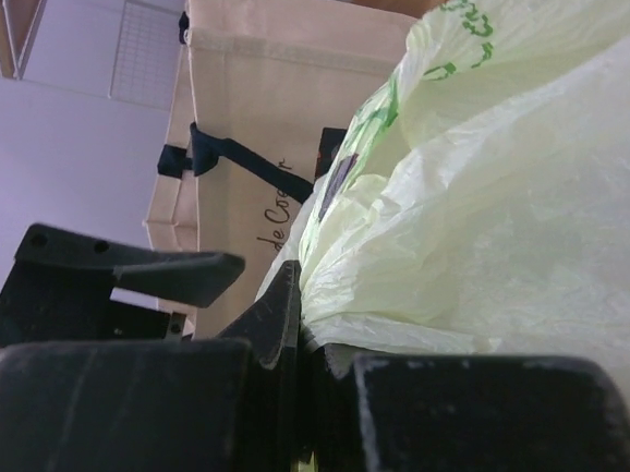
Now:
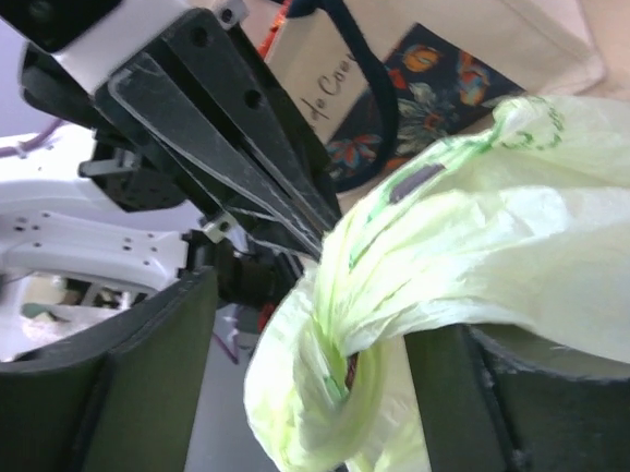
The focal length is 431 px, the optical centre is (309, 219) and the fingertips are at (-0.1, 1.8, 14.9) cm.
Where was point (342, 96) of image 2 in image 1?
[292, 219]
